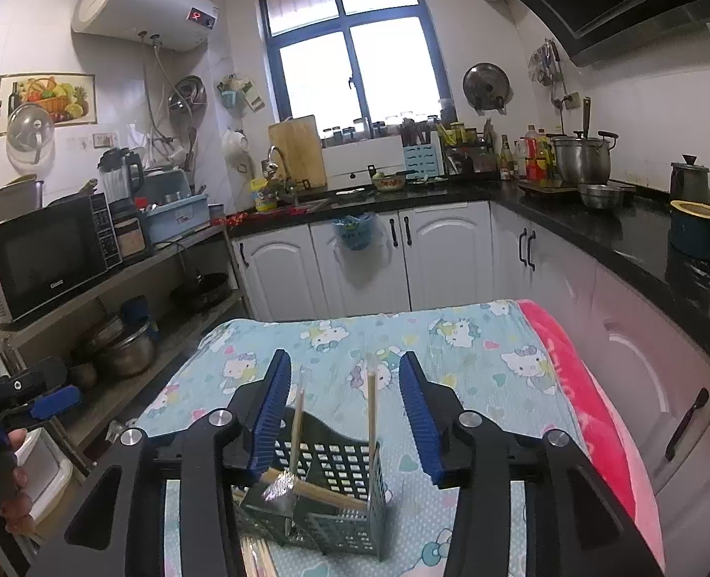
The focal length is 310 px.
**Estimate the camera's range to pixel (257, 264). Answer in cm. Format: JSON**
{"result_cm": 148.4}

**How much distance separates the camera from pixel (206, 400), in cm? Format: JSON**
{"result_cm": 49.5}

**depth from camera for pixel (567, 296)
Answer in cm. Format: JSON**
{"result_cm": 61.0}

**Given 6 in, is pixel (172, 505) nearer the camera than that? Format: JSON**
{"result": false}

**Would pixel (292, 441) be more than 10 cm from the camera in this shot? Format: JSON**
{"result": true}

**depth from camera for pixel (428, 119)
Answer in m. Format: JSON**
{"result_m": 1.607}

